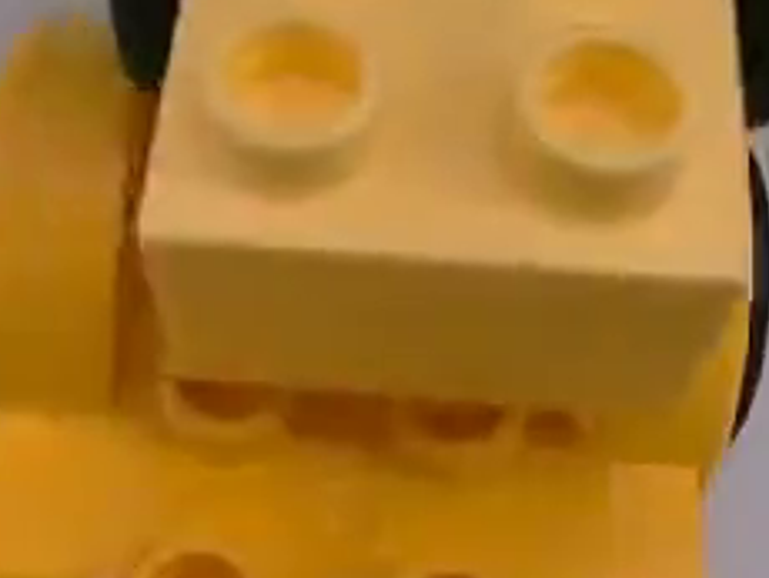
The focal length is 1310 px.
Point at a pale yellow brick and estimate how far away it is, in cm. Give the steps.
Location: (453, 8)
Endpoints: (170, 82), (741, 103)
Size in pixels = √((741 - 170)² + (103 - 82)²) = 571 px
Physical size ≈ 3.2 cm
Distance from the camera = focal length × physical size / size in pixels = 1310 × 3.2 / 571 = 7.3 cm
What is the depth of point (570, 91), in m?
0.073
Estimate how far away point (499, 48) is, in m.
0.075
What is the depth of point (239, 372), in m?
0.081
